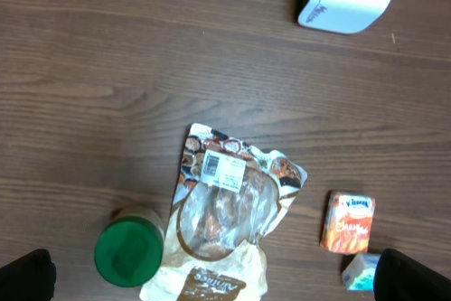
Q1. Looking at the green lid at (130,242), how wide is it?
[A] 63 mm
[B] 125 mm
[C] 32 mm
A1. [A]

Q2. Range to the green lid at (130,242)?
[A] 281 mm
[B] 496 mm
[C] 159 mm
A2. [A]

